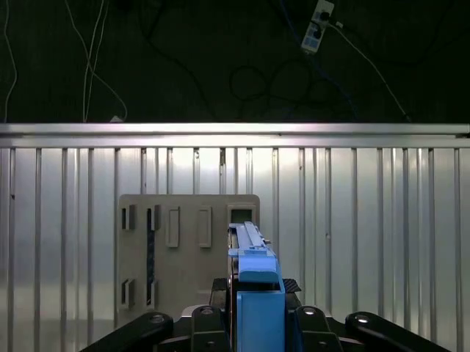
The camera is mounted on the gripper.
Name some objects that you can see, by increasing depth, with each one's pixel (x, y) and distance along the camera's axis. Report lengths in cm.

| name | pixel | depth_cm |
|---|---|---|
| white power strip | [315, 31] | 127.6 |
| black cable | [147, 35] | 128.4 |

